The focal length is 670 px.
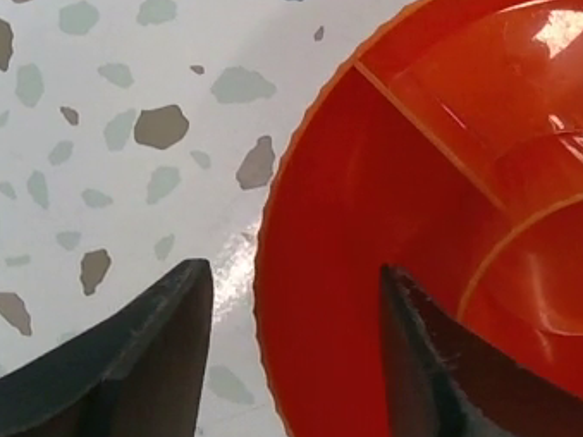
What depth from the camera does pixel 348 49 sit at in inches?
8.75

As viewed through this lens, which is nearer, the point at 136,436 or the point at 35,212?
the point at 136,436

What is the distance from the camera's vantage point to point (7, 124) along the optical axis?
25.7 centimetres

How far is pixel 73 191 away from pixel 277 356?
0.137 metres

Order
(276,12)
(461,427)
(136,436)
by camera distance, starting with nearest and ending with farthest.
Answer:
1. (461,427)
2. (136,436)
3. (276,12)

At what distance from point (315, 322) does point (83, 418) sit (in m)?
0.096

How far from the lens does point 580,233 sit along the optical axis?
17.6cm

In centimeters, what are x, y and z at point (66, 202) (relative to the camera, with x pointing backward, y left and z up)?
(-25.8, 8.5, 0.6)

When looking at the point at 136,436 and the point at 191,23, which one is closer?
the point at 136,436

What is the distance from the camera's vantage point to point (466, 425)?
0.065m

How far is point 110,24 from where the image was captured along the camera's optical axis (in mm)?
239

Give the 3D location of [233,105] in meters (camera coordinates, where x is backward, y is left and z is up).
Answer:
(-0.235, 0.020, 0.040)

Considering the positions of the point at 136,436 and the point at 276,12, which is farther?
the point at 276,12

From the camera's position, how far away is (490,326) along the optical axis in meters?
0.179

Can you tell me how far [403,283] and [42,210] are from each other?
180 millimetres

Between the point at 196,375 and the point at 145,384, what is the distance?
3.6cm

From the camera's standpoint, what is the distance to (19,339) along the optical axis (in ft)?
0.902

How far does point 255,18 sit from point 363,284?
10.5 cm

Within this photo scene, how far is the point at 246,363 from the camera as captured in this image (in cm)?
25.5

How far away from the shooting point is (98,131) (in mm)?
249

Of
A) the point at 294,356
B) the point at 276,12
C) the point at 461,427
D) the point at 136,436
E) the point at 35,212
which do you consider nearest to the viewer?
the point at 461,427

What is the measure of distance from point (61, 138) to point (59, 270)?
0.168ft

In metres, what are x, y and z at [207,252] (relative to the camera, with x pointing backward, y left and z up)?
(-0.249, 0.030, -0.012)
